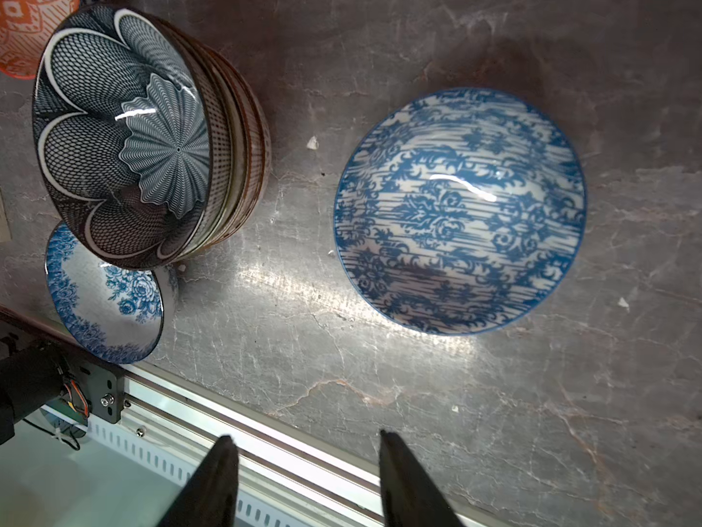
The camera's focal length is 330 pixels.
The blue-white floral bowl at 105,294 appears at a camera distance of twenty-eight centimetres.
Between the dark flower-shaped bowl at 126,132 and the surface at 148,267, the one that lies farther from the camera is the dark flower-shaped bowl at 126,132.
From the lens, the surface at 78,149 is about seventeen centimetres away.
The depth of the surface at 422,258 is twenty-three centimetres.
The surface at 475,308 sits twenty centimetres from the camera.
